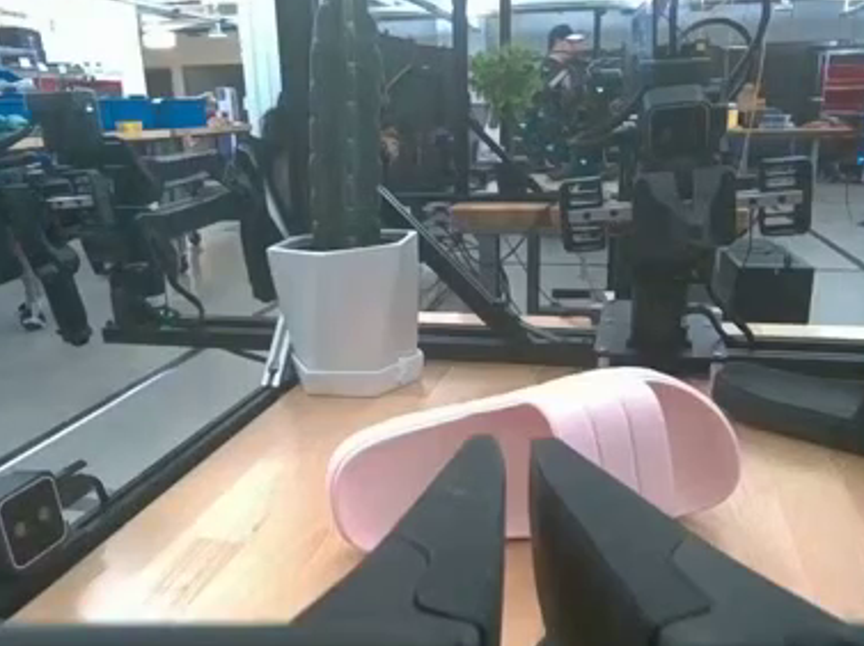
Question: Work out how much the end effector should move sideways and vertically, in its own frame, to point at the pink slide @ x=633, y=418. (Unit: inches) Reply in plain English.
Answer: The gripper should go 3.6 inches right and 5.0 inches down.

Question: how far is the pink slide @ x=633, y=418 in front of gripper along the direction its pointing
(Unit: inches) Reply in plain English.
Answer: About 11.4 inches along the axis.

